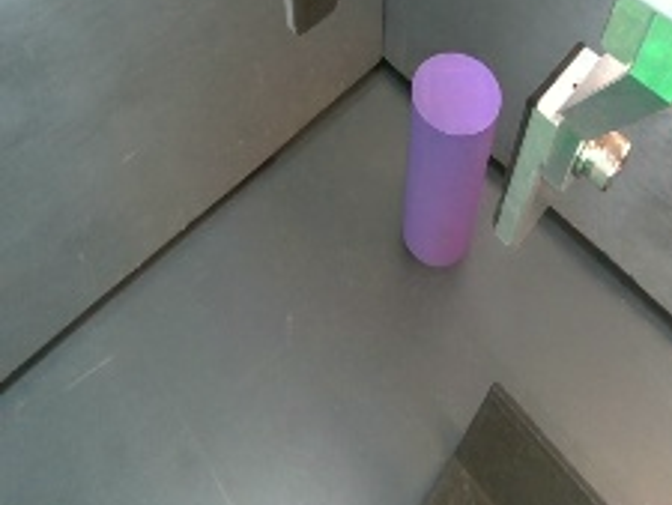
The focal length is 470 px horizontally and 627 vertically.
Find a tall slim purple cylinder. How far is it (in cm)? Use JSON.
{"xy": [455, 97], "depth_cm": 25.8}
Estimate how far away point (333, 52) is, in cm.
38.4
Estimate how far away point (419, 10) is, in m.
0.39
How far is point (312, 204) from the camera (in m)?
0.35
